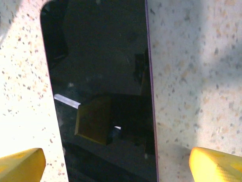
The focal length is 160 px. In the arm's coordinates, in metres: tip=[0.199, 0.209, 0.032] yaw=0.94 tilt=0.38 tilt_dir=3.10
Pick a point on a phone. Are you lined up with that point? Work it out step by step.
Phone: pixel (102, 80)
Spot straight below the gripper: (122, 143)
Error right in the picture ~ -0.012 m
Error up in the picture ~ 0.044 m
Picture right, in the arm's axes = (cos(yaw), sin(yaw)) = (cos(0.94), sin(0.94)) = (0.590, 0.808)
Picture up, in the arm's axes = (-sin(yaw), cos(yaw)) = (-0.808, 0.590)
Move = error right * picture right + error up * picture up = -0.012 * (0.590, 0.808) + 0.044 * (-0.808, 0.590) = (-0.043, 0.016) m
Target = tip + move = (0.199, 0.209) + (-0.043, 0.016) = (0.156, 0.225) m
Length of the move = sqrt((-0.043)**2 + 0.016**2) = 0.046 m
Lined up (within 0.02 m)? 0.046 >= 0.02, so no
